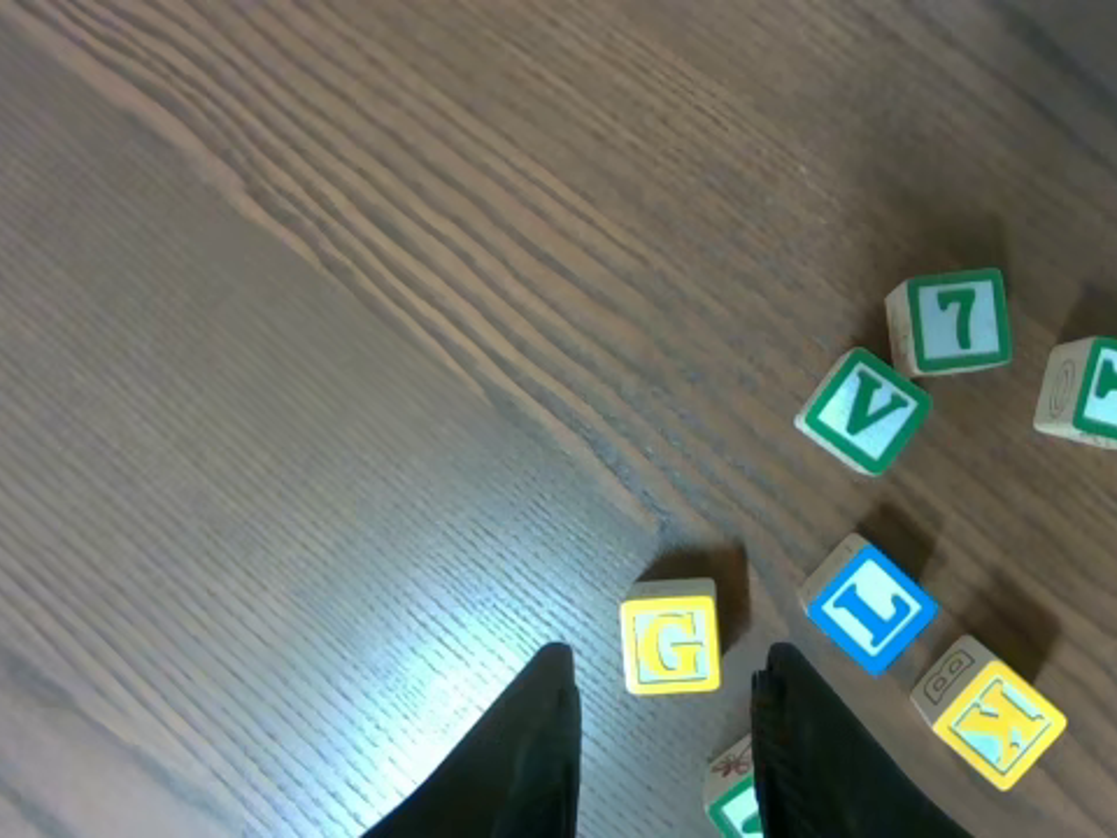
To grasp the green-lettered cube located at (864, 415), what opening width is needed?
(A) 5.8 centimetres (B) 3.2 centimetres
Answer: (B)
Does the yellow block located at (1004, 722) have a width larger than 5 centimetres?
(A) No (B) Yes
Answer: (A)
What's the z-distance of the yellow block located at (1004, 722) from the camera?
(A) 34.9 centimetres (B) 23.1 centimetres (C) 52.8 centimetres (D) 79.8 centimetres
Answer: (B)
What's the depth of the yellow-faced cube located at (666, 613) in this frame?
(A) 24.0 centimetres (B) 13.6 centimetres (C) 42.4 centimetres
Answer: (A)
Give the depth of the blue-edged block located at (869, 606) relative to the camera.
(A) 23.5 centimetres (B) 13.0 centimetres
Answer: (A)
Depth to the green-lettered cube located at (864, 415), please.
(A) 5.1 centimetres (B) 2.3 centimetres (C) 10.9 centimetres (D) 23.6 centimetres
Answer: (D)
